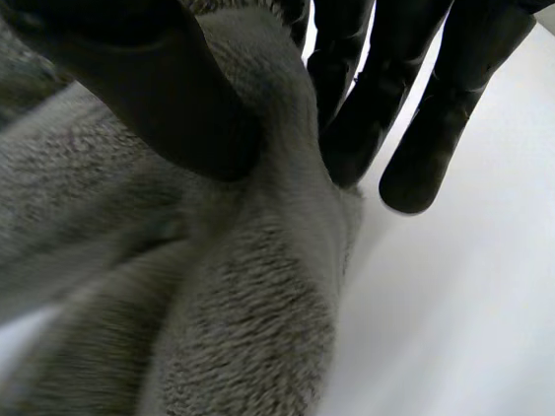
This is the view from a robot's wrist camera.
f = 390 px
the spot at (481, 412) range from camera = 167 mm.
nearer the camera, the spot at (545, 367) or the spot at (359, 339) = The spot at (359, 339).
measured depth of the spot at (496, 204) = 242 mm.
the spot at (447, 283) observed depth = 195 mm.
